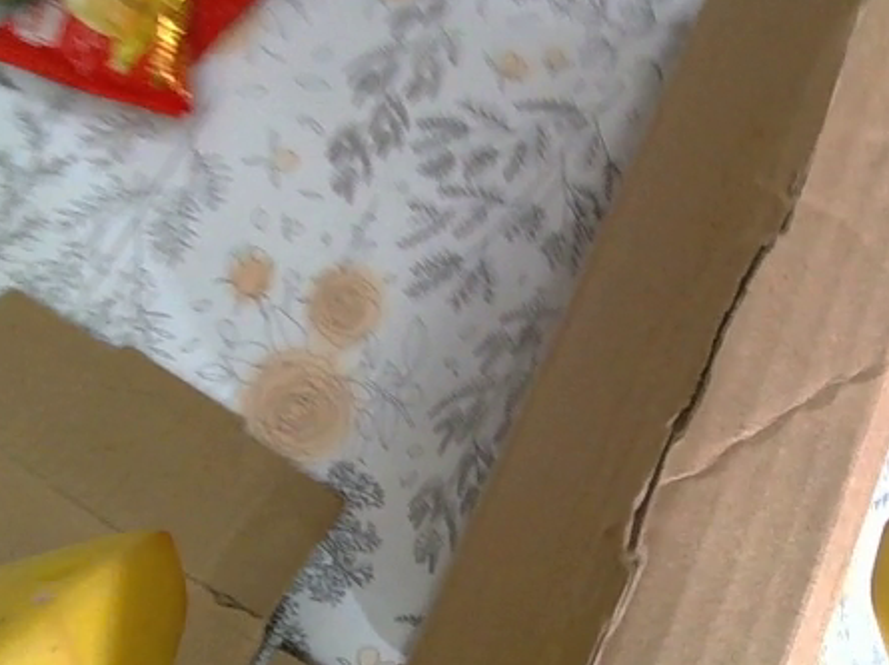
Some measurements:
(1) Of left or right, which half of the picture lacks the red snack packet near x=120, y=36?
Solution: Right
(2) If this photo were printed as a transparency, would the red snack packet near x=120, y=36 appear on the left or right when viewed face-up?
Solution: Left
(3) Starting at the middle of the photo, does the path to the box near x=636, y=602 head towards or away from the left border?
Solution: Away from
